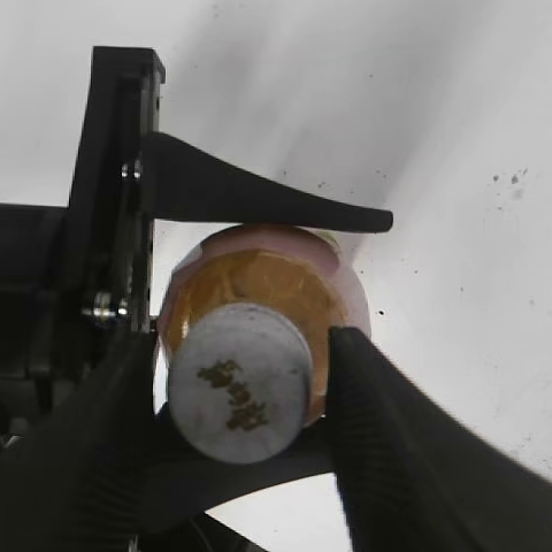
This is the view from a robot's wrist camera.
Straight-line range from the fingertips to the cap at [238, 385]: 0.6 inches.
